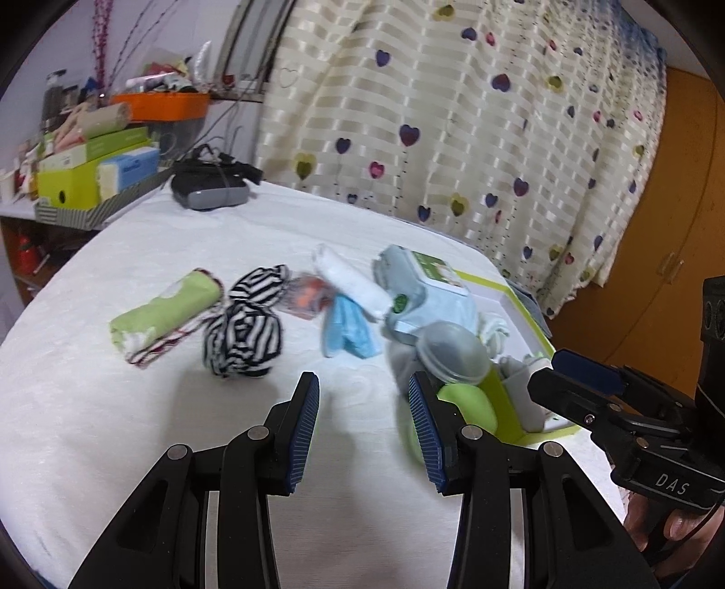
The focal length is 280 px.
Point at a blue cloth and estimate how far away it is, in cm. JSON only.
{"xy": [346, 328], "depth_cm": 23.9}
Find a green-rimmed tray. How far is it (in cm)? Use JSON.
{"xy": [510, 407], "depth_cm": 22.6}
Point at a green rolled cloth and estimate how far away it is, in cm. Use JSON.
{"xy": [163, 312], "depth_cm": 18.3}
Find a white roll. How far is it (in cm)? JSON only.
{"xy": [353, 283], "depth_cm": 26.8}
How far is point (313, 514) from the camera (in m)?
0.143
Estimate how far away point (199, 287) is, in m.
0.219
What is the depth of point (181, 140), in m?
0.559
